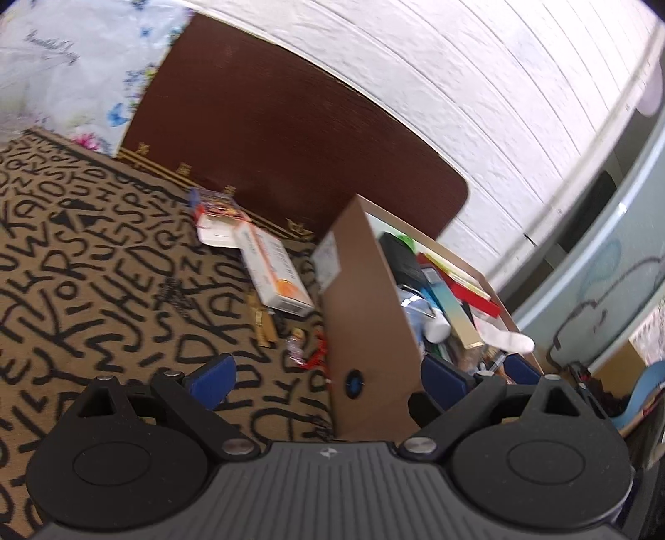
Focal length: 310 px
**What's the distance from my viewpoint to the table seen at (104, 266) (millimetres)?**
Looks like 233 mm.

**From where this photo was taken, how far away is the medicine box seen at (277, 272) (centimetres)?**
I'd say 31.8 cm.

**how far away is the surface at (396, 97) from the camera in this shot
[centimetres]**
It's 38.5 cm away.

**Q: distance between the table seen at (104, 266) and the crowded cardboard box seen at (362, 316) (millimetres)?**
It comes to 248 mm.

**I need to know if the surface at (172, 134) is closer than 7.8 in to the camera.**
no

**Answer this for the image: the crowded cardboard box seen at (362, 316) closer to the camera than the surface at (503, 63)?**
yes

